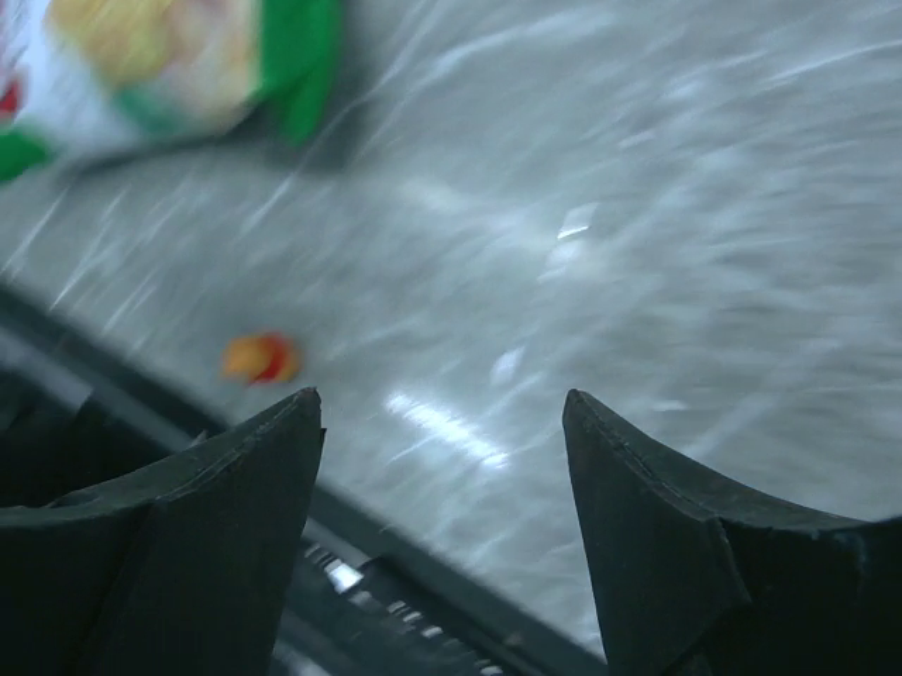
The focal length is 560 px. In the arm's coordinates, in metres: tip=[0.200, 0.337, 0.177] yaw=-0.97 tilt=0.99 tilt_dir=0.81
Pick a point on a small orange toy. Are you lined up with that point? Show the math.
Small orange toy: pixel (264, 358)
Going straight down, the gripper lands at: (544, 392)
Error right in the image ≈ -0.153 m
Error up in the image ≈ 0.019 m
Image right, in the arm's axes = (cos(yaw), sin(yaw)) = (cos(-0.97), sin(-0.97)) = (0.565, -0.825)
Image up, in the arm's axes = (-sin(yaw), cos(yaw)) = (0.825, 0.565)
Move = error right * image right + error up * image up = -0.153 * (0.565, -0.825) + 0.019 * (0.825, 0.565) = (-0.071, 0.137) m
Target = tip + move = (0.200, 0.337) + (-0.071, 0.137) = (0.129, 0.474) m
Length of the move = sqrt((-0.071)^2 + 0.137^2) = 0.154 m
Lined up (within 0.02 m)? 0.154 >= 0.02, so no
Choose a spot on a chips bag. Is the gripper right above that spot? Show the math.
Chips bag: pixel (104, 78)
Going straight down, the gripper lands at: (544, 392)
Error right in the image ≈ -0.223 m
Error up in the image ≈ 0.171 m
Image right, in the arm's axes = (cos(yaw), sin(yaw)) = (cos(-0.97), sin(-0.97)) = (0.565, -0.825)
Image up, in the arm's axes = (-sin(yaw), cos(yaw)) = (0.825, 0.565)
Move = error right * image right + error up * image up = -0.223 * (0.565, -0.825) + 0.171 * (0.825, 0.565) = (0.015, 0.281) m
Target = tip + move = (0.200, 0.337) + (0.015, 0.281) = (0.215, 0.618) m
Length of the move = sqrt(0.015^2 + 0.281^2) = 0.281 m
Lined up (within 0.02 m)? 0.281 >= 0.02, so no
